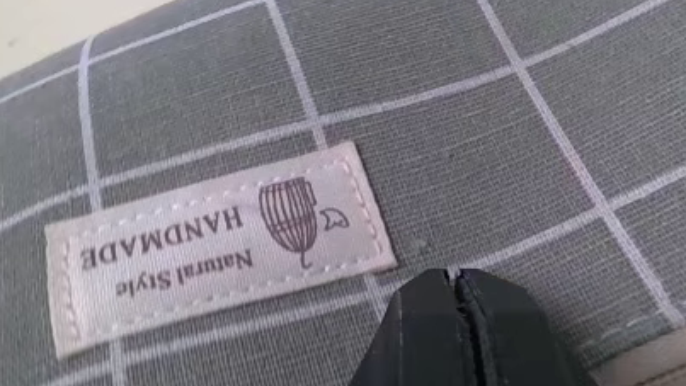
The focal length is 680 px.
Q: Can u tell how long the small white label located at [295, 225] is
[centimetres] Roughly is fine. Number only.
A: 6
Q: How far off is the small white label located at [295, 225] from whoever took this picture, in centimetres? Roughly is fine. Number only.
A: 11
